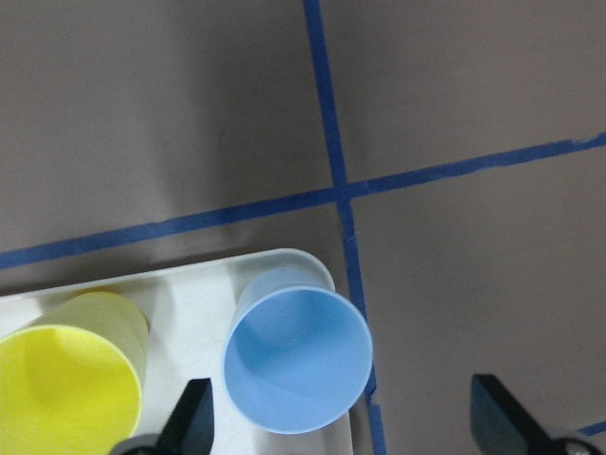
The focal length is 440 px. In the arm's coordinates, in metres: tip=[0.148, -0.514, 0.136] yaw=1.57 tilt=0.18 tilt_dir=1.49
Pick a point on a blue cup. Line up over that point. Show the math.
Blue cup: pixel (297, 354)
Spot straight below the gripper: (288, 290)
Offset right in the picture ~ 0.003 m
Offset up in the picture ~ -0.038 m
Picture right, in the arm's axes = (cos(yaw), sin(yaw)) = (cos(1.57), sin(1.57)) = (0.001, 1.000)
Picture up, in the arm's axes = (-sin(yaw), cos(yaw)) = (-1.000, 0.001)
Move = offset right * picture right + offset up * picture up = 0.003 * (0.001, 1.000) + (-0.038) * (-1.000, 0.001) = (0.038, 0.003) m
Target = tip + move = (0.148, -0.514) + (0.038, 0.003) = (0.186, -0.511) m
Distance to move = sqrt(0.038**2 + 0.003**2) = 0.038 m
Lined up before moving (within 0.02 m)? 0.038 >= 0.02, so no
